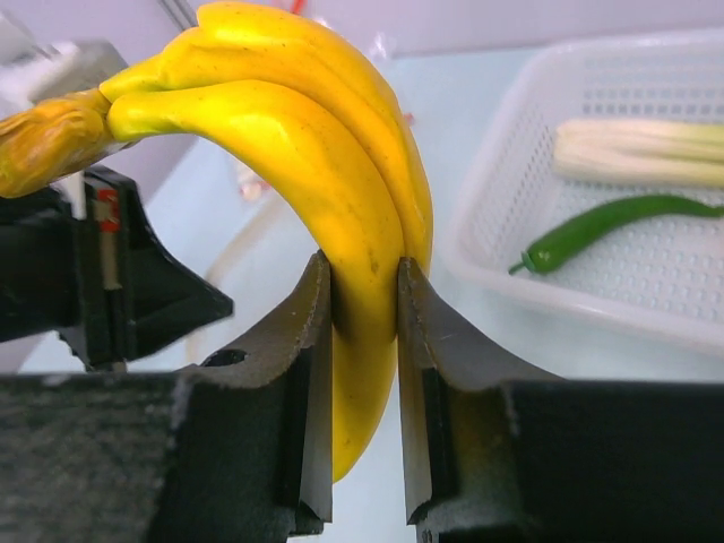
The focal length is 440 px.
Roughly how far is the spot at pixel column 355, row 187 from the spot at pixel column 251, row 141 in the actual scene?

3.1 cm

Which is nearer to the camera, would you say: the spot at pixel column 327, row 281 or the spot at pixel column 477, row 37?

the spot at pixel column 327, row 281

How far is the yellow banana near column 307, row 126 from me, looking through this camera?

11.6 cm

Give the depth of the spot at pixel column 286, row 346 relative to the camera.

7.9 cm

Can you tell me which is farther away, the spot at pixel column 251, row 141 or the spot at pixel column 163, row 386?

the spot at pixel column 251, row 141

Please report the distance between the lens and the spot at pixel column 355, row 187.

12.1 cm

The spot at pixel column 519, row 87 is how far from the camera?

41.0 cm

